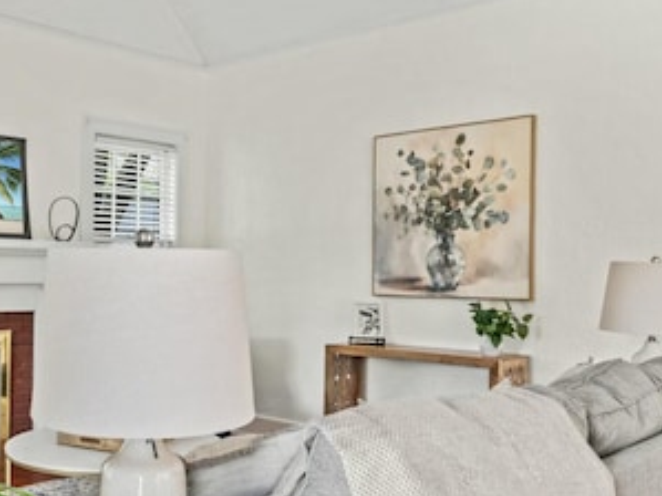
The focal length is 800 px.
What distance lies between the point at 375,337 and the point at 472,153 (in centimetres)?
126

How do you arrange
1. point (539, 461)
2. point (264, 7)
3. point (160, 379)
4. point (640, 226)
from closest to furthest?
point (160, 379) → point (539, 461) → point (640, 226) → point (264, 7)

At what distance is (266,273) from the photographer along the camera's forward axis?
19.3 feet

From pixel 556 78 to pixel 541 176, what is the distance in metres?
0.52

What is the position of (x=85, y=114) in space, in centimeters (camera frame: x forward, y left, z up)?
(532, 167, 91)

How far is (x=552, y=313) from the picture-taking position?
4645mm

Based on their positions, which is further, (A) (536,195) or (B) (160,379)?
(A) (536,195)

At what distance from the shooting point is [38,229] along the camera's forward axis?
4980mm

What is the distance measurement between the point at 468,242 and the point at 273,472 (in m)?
3.59

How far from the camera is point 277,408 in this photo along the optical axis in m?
5.74

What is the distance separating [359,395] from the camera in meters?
5.35

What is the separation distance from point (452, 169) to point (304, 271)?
127cm

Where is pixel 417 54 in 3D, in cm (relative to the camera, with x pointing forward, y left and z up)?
(526, -50, 119)

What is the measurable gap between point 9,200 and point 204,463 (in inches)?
146

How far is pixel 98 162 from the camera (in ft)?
18.0

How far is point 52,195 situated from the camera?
508 cm

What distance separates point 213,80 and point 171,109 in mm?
471

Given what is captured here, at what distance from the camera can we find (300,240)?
5.73m

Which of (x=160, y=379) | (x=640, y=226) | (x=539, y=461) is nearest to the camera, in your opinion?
(x=160, y=379)

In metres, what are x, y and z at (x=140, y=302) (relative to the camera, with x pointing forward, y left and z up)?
(1.20, 0.29, -0.08)

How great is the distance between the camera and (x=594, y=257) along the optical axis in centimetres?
453

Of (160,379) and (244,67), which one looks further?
(244,67)

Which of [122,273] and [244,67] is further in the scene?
[244,67]
